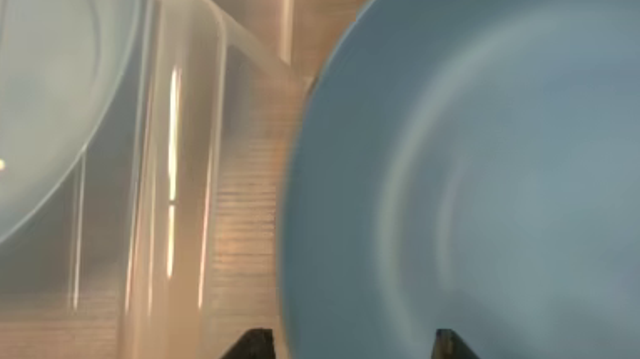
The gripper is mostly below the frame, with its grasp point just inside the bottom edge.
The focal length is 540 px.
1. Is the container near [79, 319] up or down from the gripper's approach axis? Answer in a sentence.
Go down.
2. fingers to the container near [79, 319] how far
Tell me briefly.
16.3 centimeters away.
